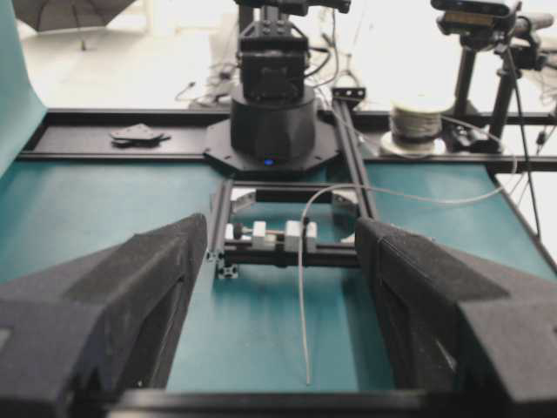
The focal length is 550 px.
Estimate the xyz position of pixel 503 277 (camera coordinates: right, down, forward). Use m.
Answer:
(0.045, 0.014, 0.107)

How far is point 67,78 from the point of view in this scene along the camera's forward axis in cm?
296.7

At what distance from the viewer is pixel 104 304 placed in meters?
0.092

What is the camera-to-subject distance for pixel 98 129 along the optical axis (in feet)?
2.979

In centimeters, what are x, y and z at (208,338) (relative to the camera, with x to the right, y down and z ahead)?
(-5.6, 12.4, 51.5)

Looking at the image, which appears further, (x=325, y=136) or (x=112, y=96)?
(x=112, y=96)

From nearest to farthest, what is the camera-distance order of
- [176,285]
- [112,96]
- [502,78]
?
1. [176,285]
2. [502,78]
3. [112,96]

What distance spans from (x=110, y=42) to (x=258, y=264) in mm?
3345

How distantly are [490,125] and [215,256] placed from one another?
1.724 feet

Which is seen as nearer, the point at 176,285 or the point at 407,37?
the point at 176,285

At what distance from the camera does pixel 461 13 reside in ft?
2.328

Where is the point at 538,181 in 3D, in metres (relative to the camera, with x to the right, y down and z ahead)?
(0.377, -0.033, 0.773)

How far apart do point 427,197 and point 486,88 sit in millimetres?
461

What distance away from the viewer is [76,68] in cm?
311.0

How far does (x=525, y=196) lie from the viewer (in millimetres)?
740

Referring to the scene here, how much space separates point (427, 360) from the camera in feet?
0.419

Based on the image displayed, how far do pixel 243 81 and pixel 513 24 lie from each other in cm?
35.4

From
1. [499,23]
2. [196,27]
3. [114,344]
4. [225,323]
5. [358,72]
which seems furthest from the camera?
[196,27]

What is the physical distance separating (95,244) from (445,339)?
583 millimetres

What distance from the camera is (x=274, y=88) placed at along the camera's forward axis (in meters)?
0.748

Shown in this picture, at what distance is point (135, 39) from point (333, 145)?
3.117 m

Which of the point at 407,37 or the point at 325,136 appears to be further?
the point at 407,37

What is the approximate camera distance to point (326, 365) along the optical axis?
0.491 m
